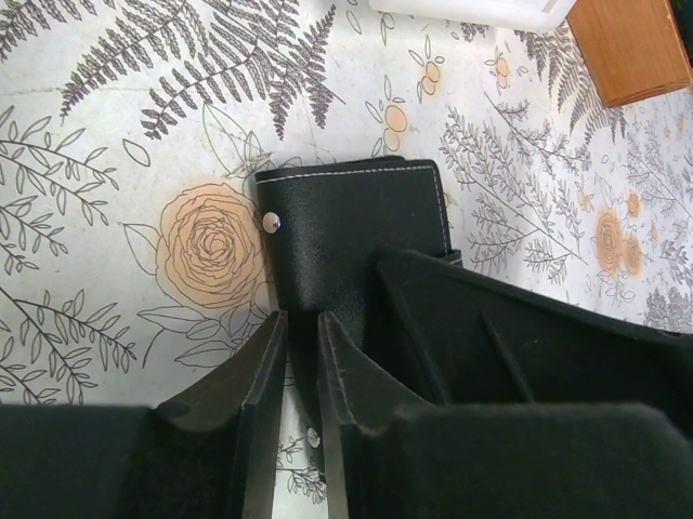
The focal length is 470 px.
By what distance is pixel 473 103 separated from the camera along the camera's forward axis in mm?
233

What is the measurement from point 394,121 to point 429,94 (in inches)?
1.14

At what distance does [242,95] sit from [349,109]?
0.046 m

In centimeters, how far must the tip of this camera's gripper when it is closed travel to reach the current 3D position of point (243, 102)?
7.4

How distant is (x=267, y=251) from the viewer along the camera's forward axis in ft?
0.497

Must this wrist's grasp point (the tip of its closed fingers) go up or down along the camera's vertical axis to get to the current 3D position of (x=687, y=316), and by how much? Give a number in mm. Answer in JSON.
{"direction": "down", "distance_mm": 30}

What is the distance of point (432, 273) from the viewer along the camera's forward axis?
14.8 centimetres

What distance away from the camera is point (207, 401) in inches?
3.01

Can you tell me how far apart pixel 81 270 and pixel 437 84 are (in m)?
0.171

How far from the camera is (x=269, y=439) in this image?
3.41 inches

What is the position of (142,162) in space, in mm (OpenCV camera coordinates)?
(-58, -27, 127)

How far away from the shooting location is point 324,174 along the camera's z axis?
155 millimetres

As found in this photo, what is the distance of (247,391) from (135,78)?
3.80 inches

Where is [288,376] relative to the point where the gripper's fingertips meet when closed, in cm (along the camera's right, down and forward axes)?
(-0.6, 1.9, 0.7)

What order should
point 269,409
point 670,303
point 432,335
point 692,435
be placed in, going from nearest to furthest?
1. point 269,409
2. point 692,435
3. point 432,335
4. point 670,303

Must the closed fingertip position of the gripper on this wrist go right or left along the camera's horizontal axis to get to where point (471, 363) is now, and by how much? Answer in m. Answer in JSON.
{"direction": "right", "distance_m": 0.050}

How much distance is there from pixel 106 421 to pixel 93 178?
0.346ft

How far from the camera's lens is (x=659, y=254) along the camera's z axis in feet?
1.292

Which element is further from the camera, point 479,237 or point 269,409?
point 479,237

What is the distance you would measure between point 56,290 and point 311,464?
0.328ft

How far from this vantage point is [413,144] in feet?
0.665

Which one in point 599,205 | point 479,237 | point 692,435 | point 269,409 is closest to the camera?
point 269,409

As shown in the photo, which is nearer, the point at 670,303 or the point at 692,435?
the point at 692,435

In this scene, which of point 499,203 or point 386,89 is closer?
point 386,89

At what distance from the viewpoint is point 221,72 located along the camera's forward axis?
144 mm

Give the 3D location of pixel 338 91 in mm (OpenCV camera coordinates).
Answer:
(-3, -64, 176)

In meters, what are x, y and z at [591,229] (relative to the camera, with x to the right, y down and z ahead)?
(0.158, -0.019, 0.313)
